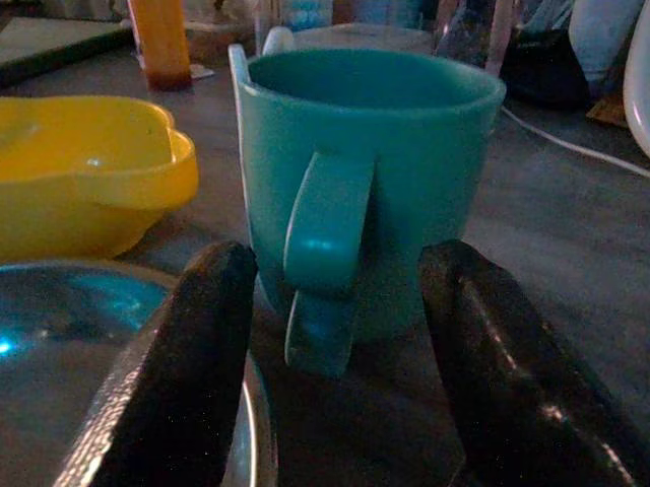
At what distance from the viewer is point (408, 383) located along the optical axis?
0.439 ft

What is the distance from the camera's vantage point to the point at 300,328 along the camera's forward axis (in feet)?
0.31

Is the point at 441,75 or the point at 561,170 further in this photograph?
the point at 561,170

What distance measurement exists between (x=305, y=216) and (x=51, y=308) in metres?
0.10

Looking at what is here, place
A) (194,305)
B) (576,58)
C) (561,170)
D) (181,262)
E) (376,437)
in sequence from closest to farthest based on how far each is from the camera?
(194,305) → (376,437) → (181,262) → (561,170) → (576,58)

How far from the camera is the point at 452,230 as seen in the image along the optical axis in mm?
122

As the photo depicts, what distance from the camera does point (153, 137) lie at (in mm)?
206

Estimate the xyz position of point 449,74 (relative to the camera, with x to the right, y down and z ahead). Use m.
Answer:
(0.043, -0.056, 0.140)

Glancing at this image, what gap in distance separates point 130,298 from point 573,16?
455 mm

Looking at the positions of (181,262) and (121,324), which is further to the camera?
(181,262)

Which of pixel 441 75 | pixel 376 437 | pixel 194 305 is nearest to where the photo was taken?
pixel 194 305

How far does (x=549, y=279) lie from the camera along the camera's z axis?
18.2 centimetres

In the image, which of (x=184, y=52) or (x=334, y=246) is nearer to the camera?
(x=334, y=246)

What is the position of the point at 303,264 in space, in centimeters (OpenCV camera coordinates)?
(-0.4, 0.5, 8.1)

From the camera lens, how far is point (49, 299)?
13.6 cm

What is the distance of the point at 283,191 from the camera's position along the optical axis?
0.11 m

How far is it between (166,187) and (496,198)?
0.610ft

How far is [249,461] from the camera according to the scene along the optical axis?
91mm

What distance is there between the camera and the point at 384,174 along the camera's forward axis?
0.322 feet

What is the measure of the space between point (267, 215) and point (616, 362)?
0.13m

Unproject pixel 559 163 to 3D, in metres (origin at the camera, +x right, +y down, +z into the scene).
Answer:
(0.166, -0.052, 0.288)

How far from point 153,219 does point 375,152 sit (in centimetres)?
12.2

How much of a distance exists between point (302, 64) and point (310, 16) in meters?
0.36
